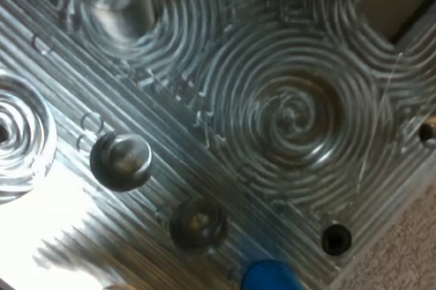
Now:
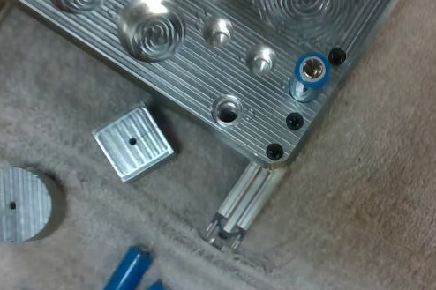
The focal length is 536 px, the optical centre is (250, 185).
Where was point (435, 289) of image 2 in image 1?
out of view
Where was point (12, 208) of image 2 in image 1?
out of view
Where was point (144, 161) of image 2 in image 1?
out of view
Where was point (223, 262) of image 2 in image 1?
out of view
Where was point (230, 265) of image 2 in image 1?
out of view
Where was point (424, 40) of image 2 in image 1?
out of view
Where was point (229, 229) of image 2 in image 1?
out of view
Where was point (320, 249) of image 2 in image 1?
out of view
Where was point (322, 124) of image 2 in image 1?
hidden
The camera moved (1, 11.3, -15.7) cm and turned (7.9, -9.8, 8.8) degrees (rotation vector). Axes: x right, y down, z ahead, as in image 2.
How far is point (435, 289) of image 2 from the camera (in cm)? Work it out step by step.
Match in image 1: out of view, so can't triangulate
Estimated depth ≈ 37.8 cm
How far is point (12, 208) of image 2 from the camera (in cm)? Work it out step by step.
Match in image 1: out of view, so can't triangulate
Estimated depth ≈ 35.3 cm
